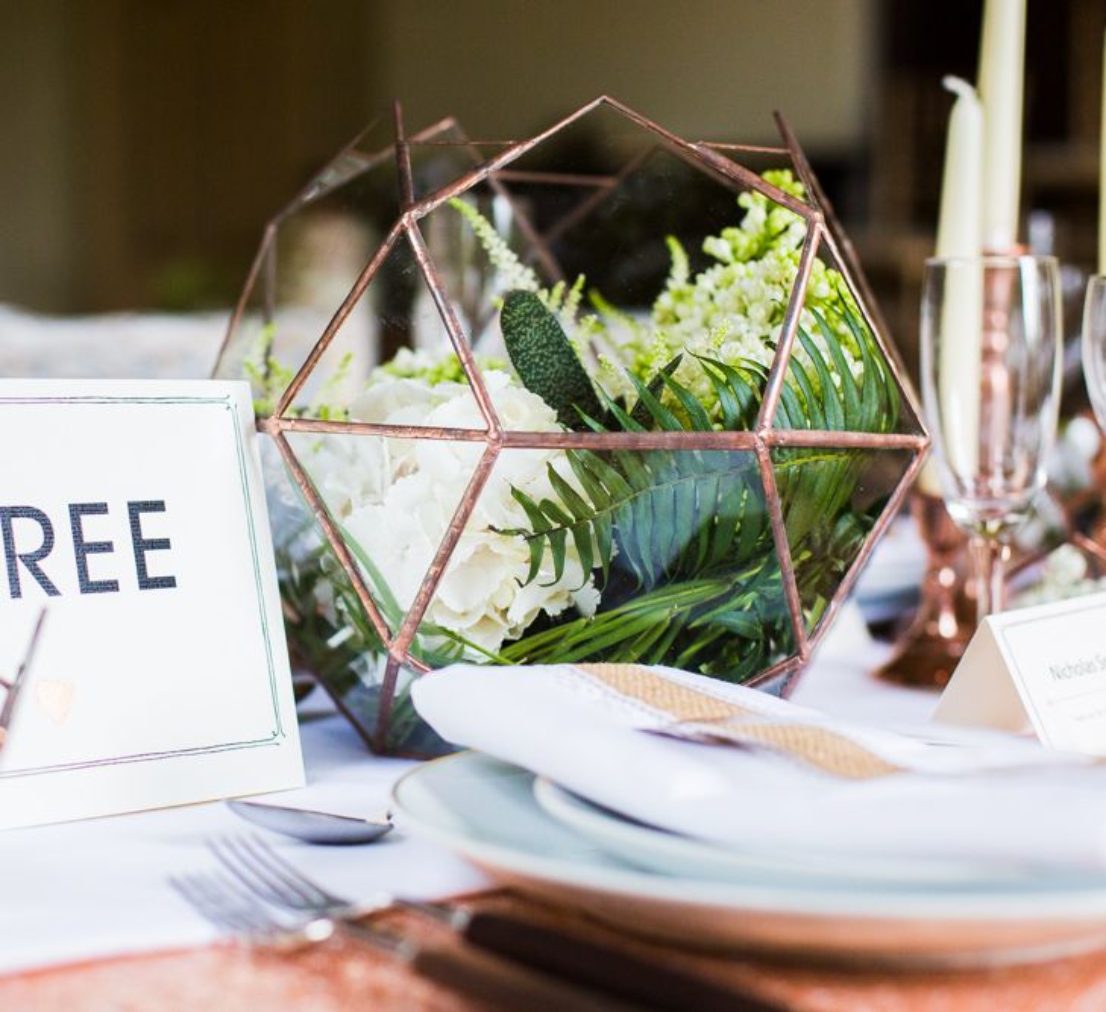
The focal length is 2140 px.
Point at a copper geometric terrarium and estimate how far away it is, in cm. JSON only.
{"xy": [601, 486], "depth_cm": 70.8}
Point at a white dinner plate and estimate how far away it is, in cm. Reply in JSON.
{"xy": [753, 864], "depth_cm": 57.2}
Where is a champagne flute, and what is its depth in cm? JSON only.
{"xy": [991, 395], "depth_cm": 85.5}
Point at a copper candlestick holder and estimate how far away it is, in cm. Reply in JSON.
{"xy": [935, 604], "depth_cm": 97.4}
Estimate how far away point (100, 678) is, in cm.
71.4
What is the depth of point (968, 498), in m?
0.857
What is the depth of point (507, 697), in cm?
63.5
